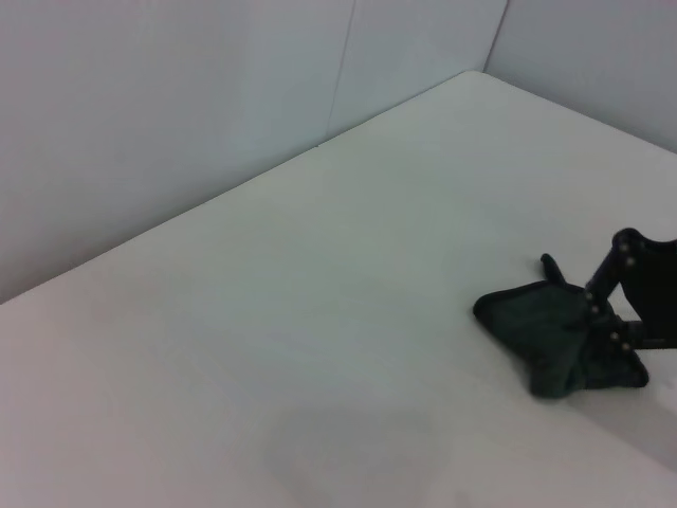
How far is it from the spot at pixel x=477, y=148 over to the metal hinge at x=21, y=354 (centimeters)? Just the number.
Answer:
metal hinge not found
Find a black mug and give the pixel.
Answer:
not in the image
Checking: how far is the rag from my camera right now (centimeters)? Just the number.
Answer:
47.6
